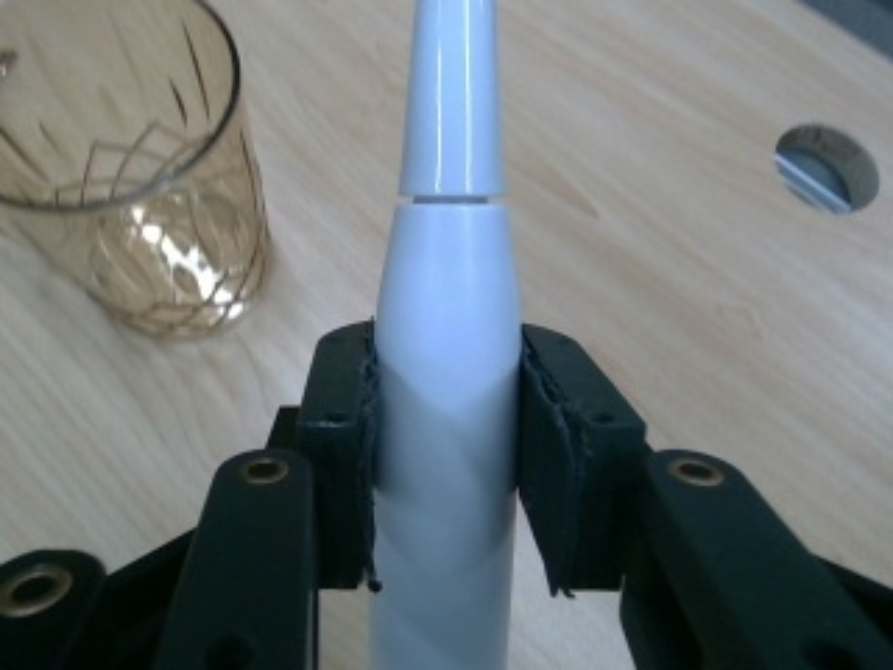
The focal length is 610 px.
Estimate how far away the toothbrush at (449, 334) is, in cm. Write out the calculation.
True size ≈ 2.2 cm
Edge pixels: (375, 334), (520, 335)
Size in the image = √((520 - 375)² + (335 - 334)²) = 145 px
Depth = focal length × true size / size in the image = 610 × 2.2 / 145 = 9.3 cm
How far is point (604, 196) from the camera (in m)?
0.270
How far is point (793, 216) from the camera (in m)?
0.273
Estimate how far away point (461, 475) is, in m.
0.090
